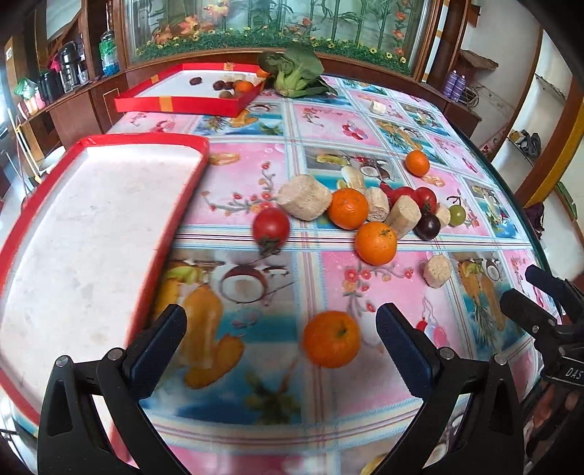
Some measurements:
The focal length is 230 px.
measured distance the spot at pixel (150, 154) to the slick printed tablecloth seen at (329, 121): 26 centimeters
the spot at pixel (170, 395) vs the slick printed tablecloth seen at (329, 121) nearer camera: the spot at pixel (170, 395)
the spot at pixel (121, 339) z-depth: 12 centimeters
